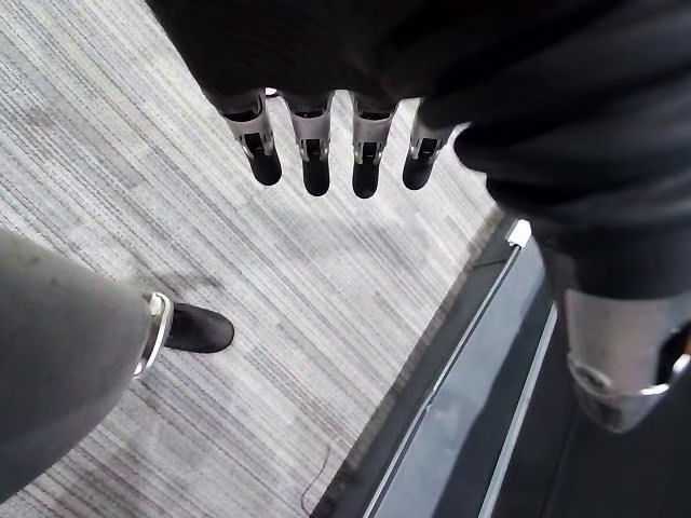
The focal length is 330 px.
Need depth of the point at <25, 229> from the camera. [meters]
0.441
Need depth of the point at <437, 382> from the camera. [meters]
0.556
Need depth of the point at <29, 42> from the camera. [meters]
0.481
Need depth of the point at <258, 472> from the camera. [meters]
0.516
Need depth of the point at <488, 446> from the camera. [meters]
0.571
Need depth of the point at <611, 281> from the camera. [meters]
0.075
